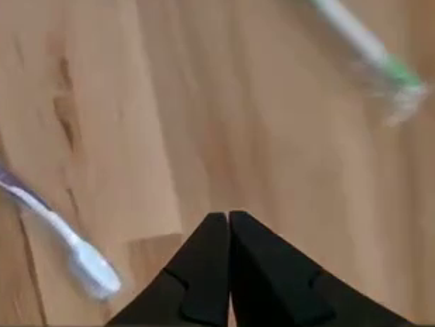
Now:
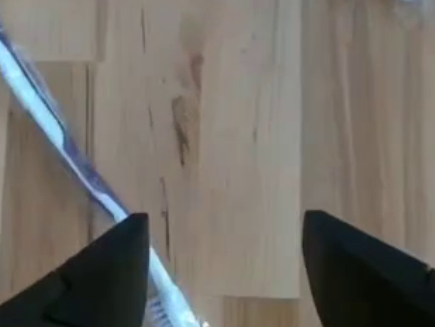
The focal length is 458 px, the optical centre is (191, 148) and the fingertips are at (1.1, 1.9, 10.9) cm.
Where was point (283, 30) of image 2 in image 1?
[124, 20]
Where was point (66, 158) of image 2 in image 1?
out of view
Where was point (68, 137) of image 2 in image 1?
out of view
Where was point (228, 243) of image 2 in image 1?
[120, 201]
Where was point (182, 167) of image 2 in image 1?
[72, 151]
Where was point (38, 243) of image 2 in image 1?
out of view
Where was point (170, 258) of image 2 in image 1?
[80, 224]
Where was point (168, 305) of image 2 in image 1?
[82, 260]
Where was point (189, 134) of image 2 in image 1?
[72, 124]
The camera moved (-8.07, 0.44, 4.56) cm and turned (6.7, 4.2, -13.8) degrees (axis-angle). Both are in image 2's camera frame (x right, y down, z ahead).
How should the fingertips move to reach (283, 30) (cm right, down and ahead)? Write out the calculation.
Match in image 1: (124, 20)
Lens distortion: small
Without the rotation = (124, 20) rotated by (-6.7, -4.2, 13.8) degrees = (118, 59)
Shift in x = 118 - 283 = -165 px
Pixels from centre = 118 - 191 = -73 px
Depth = (focal length * move right - pixels from centre * move ahead) / shift = (458 * (-8.07) - (-73) * 4.56) / (-165) = (-3696.06 - (-332.88)) / (-165) = -3363.18 / (-165) = 20.4 cm
Right of the camera = (x - centre x) * depth / focal length = (283 - 191) * 20.4 / 458 = 4.1 cm
Down from the camera = (y - centre y) * depth / focal length = (30 - 148) * 20.4 / 458 = -5.3 cm
From the fingertips = (right, down, depth) - fingertips = (4.1, -5.3, 20.4) - (1.1, 1.9, 10.9) = (3.0, -7.2, 9.5) cm
Would closing now pinch that exact spot? no
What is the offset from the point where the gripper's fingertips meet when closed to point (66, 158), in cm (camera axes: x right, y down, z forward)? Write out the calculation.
Match in image 1: out of view, so can't triangulate
Depth by eye ≈ 19.9 cm
Right of the camera = (x - centre x) * depth / focal length = (66 - 191) * 19.9 / 458 = -5.4 cm
Down from the camera = (y - centre y) * depth / focal length = (158 - 148) * 19.9 / 458 = 0.4 cm
From the fingertips = (right, down, depth) - fingertips = (-5.4, 0.4, 19.9) - (1.1, 1.9, 10.9) = (-6.5, -1.5, 9.0) cm
Would closing now pinch that exact spot? no
